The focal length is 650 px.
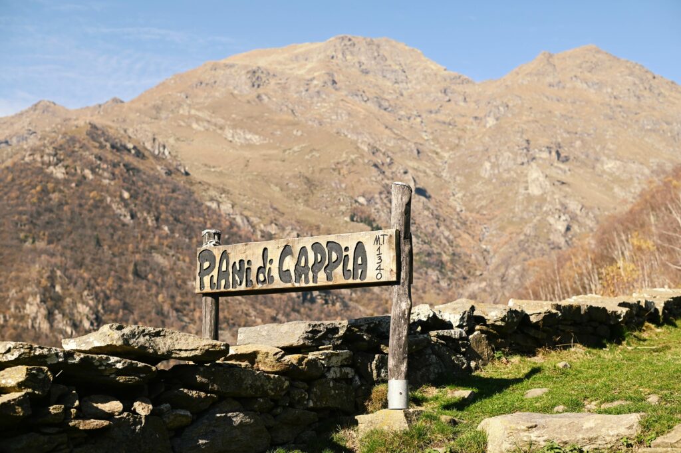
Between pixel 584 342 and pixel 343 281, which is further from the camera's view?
pixel 584 342

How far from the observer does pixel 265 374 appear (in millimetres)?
8445

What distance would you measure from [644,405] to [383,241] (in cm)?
415

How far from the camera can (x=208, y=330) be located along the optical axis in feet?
38.2

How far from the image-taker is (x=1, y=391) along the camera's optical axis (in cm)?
606

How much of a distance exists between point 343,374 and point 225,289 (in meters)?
2.80

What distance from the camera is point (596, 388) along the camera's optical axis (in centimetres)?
1001

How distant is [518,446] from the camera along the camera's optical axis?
7.46 meters

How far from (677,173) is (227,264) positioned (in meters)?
81.2

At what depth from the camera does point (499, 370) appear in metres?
12.2

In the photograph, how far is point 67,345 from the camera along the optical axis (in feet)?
24.6

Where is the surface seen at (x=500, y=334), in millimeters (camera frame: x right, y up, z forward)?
(3194, -2165, 12898)

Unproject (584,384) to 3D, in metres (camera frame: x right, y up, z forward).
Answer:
(3.96, -2.56, 10.51)

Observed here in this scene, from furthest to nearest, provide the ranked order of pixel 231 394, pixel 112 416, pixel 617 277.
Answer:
pixel 617 277 → pixel 231 394 → pixel 112 416

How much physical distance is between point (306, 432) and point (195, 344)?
2.18m

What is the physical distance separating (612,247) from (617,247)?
245 inches

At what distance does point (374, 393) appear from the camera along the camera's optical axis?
9.96m

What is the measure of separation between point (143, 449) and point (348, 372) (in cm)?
373

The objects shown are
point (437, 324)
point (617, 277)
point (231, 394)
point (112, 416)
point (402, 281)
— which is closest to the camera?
point (112, 416)

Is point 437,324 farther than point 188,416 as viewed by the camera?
Yes

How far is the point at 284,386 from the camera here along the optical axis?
8.66 m

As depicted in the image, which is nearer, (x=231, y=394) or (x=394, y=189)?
(x=231, y=394)

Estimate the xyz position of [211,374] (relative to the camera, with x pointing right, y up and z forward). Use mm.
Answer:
(-1581, -1814, 7938)
